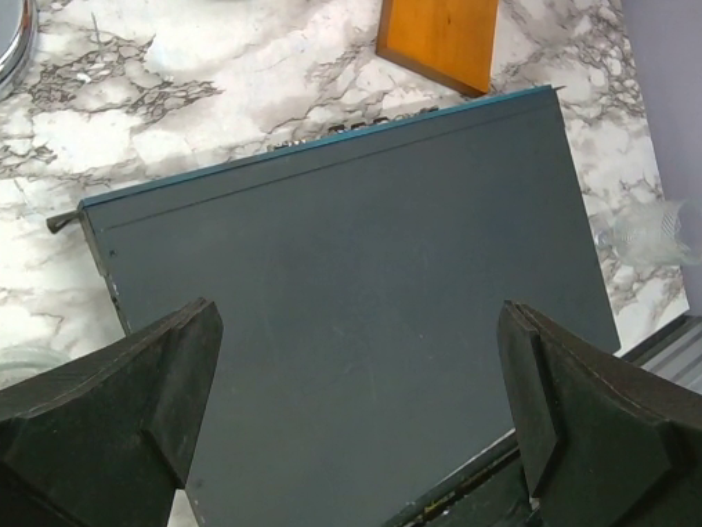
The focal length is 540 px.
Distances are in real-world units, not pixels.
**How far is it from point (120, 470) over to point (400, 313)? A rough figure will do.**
341 mm

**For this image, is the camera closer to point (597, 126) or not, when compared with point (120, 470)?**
No

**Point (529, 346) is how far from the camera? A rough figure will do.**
121 mm

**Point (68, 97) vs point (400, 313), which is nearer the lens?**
Point (68, 97)

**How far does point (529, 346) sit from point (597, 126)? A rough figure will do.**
604 mm

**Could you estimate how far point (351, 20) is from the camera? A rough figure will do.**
468 mm

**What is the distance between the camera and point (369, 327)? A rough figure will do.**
415 mm

